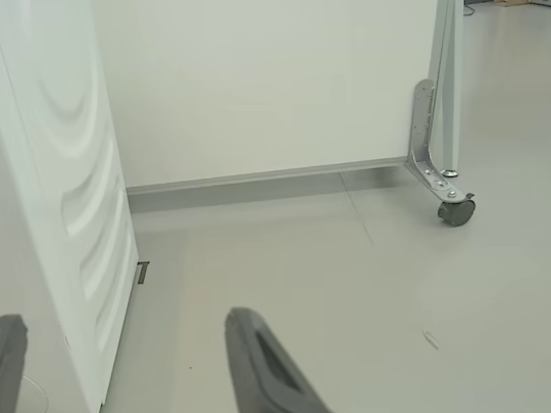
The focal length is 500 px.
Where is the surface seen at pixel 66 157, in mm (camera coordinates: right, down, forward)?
(-235, -60, 550)

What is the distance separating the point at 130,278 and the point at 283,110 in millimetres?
468

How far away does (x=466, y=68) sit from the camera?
6.215ft

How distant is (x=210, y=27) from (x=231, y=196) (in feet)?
1.23

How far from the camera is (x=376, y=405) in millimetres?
653

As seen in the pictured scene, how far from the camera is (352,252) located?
0.96 m

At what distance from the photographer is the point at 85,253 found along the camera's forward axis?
585 mm

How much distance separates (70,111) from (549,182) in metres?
0.96

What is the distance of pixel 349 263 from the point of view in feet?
3.06

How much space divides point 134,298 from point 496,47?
1.76 meters

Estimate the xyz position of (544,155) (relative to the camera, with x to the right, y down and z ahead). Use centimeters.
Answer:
(55.6, -10.2, 127.3)

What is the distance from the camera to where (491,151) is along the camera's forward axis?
1.30m

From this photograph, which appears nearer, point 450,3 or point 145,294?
point 145,294

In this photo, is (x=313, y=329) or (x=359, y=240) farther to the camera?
(x=359, y=240)

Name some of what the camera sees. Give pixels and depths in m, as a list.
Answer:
- floor (497, 304): 0.824 m

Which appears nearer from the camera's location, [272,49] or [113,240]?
[113,240]

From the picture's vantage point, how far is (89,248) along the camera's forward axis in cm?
60.4

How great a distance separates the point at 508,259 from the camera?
36.51 inches
